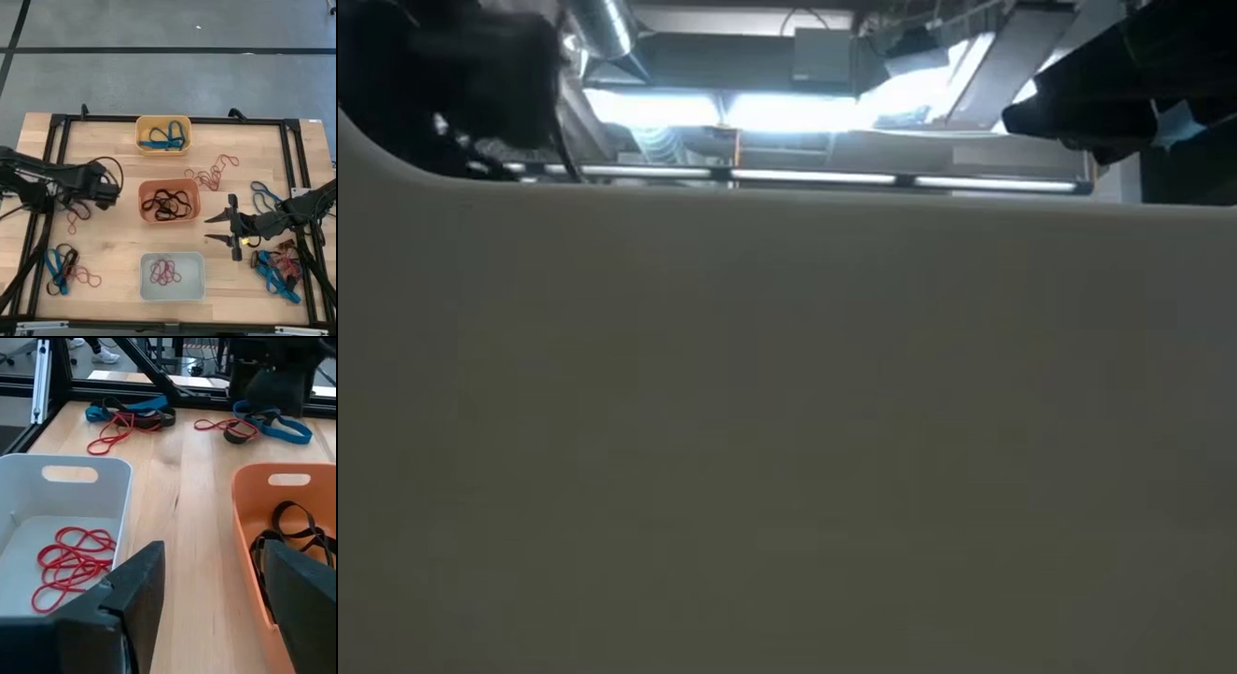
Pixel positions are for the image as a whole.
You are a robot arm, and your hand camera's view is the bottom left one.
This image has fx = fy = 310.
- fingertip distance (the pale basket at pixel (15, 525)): 0.288 metres
